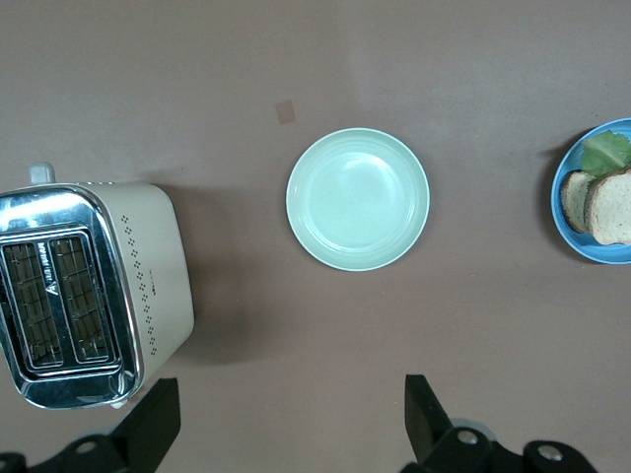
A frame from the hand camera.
Pushing it toward the image centre, which direction does the toaster go: right or left?
Answer: right
After spinning the image a half circle, would the blue plate at (603,253) lie left or right of centre?
Answer: left
